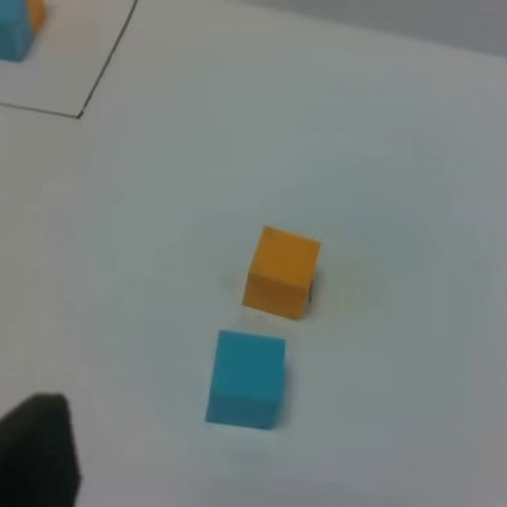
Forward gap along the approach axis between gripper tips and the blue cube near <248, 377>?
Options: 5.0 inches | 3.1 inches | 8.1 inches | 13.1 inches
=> 8.1 inches
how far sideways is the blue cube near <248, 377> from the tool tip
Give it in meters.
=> 0.014 meters left.
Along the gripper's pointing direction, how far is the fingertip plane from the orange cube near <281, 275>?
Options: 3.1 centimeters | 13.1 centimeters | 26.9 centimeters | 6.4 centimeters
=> 26.9 centimeters
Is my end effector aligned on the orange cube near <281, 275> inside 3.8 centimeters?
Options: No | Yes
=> No
